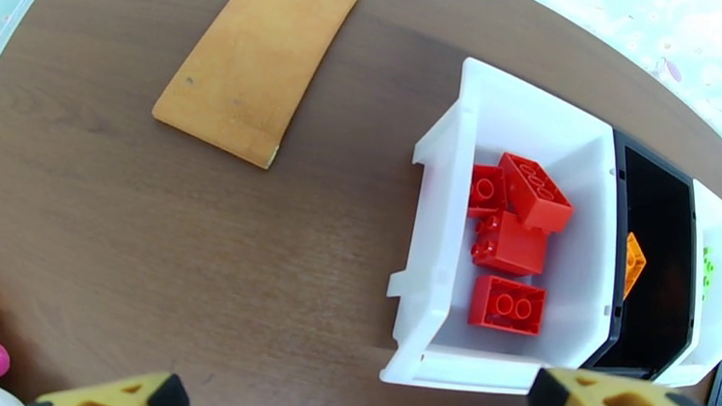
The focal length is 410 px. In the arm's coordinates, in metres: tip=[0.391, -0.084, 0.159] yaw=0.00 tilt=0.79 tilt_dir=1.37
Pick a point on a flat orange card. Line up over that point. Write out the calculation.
Flat orange card: at (258, 56)
Spot straight below the gripper: (302, 358)
Gap right in the image ≈ -0.038 m
Gap up in the image ≈ 0.189 m
Image right, in the arm's axes = (cos(yaw), sin(yaw)) = (cos(0.00), sin(0.00)) = (1.000, 0.000)
Image up, in the arm's axes = (-sin(yaw), cos(yaw)) = (0.000, 1.000)
Move = gap right × image right + gap up × image up = -0.038 × (1.000, 0.000) + 0.189 × (0.000, 1.000) = (-0.038, 0.189) m
Target = tip + move = (0.391, -0.084) + (-0.038, 0.189) = (0.353, 0.105) m
Distance to move = √((-0.038)² + 0.189²) = 0.193 m
Lined up already (within 0.02 m)? 0.193 ≥ 0.02, so no
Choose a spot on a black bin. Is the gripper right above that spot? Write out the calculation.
Black bin: at (653, 206)
Spot straight below the gripper: (302, 358)
Gap right in the image ≈ 0.302 m
Gap up in the image ≈ 0.103 m
Image right, in the arm's axes = (cos(yaw), sin(yaw)) = (cos(0.00), sin(0.00)) = (1.000, 0.000)
Image up, in the arm's axes = (-sin(yaw), cos(yaw)) = (0.000, 1.000)
Move = gap right × image right + gap up × image up = 0.302 × (1.000, 0.000) + 0.103 × (0.000, 1.000) = (0.302, 0.103) m
Target = tip + move = (0.391, -0.084) + (0.302, 0.103) = (0.693, 0.019) m
Distance to move = √(0.302² + 0.103²) = 0.319 m
Lined up (within 0.02 m)? 0.319 ≥ 0.02, so no
